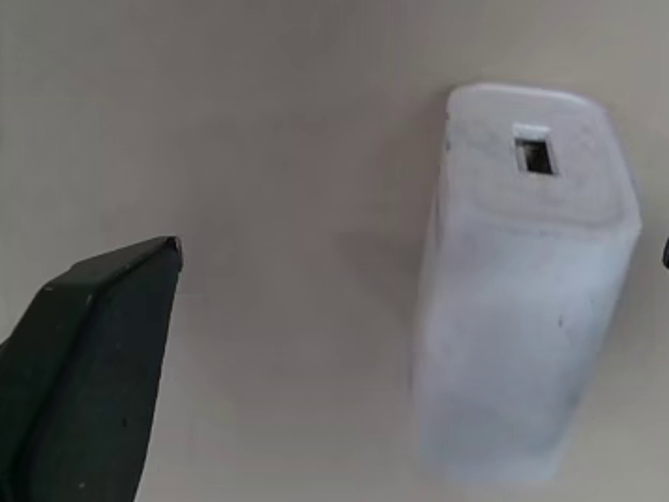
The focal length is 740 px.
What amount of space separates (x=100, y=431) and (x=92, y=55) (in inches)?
2.26

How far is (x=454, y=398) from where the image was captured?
99 mm

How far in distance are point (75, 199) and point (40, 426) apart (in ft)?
0.210

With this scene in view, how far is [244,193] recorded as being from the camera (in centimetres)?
11.7

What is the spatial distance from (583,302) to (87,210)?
0.079 metres

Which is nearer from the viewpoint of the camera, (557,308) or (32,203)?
(557,308)

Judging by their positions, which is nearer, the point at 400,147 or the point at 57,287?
the point at 57,287

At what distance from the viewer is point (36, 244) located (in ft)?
0.420

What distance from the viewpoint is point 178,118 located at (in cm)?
11.2

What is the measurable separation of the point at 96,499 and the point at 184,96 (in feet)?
0.192

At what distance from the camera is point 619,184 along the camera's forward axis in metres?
0.090

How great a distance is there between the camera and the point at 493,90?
0.334ft

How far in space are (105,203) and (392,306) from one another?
5.0 centimetres

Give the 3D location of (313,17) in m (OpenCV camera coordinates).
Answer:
(-0.003, -0.032, 0.100)

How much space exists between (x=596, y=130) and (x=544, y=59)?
13mm

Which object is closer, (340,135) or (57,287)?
(57,287)

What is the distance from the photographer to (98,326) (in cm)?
7.4

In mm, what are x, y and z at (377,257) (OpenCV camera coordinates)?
(7, 1, 121)

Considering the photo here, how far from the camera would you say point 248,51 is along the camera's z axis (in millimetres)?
104

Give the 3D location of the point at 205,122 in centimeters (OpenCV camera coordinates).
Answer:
(-1.9, -1.9, 11.1)

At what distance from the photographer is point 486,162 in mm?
90
